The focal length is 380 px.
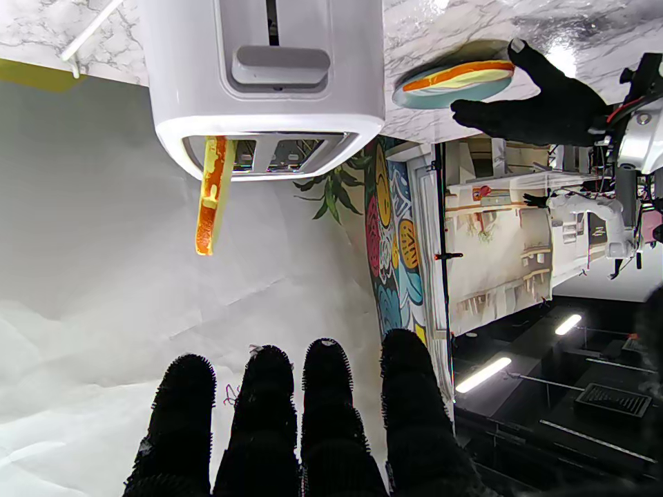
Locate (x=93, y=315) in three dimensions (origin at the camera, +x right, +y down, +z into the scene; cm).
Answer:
(-39.8, 11.3, 63.0)

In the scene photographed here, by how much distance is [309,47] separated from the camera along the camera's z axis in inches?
7.43

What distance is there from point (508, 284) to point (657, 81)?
3.33 meters

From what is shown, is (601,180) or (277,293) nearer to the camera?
(277,293)

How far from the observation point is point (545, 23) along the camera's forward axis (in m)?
0.44

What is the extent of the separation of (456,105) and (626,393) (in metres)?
4.59

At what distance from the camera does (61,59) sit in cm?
44.6

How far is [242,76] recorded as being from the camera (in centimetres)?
17.7

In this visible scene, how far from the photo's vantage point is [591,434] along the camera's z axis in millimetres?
3417

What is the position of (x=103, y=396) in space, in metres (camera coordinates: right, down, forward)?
(-0.379, 0.247, 0.625)

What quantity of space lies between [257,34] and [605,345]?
583.7 cm

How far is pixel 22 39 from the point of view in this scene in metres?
0.40

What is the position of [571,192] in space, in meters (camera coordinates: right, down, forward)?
(1.862, -0.435, 2.899)

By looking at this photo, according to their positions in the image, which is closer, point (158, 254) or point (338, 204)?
point (158, 254)

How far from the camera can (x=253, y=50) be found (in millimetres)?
170

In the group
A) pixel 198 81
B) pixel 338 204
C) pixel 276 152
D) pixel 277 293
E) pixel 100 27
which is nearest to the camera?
pixel 198 81

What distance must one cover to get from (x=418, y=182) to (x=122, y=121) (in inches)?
40.95

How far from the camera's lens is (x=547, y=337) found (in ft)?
17.36

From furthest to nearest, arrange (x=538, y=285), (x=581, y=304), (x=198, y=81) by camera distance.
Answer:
(x=581, y=304) → (x=538, y=285) → (x=198, y=81)

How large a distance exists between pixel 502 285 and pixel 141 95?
10.782 feet

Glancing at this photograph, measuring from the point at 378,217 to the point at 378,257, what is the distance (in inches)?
5.28

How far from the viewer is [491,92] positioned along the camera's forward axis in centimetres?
62.5
